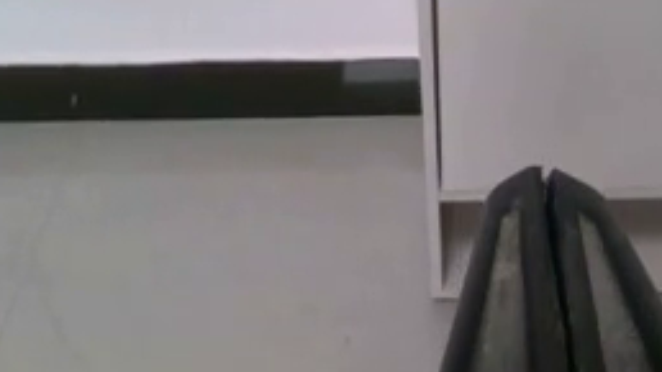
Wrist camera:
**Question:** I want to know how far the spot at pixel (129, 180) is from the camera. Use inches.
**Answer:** 31.7 in

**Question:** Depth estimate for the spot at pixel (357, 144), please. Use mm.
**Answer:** 802 mm

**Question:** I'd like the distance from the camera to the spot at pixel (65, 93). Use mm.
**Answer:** 850 mm

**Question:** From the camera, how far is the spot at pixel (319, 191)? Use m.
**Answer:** 0.770 m

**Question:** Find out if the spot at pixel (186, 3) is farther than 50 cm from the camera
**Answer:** yes

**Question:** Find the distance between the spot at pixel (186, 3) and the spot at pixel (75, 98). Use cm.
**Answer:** 15.5 cm

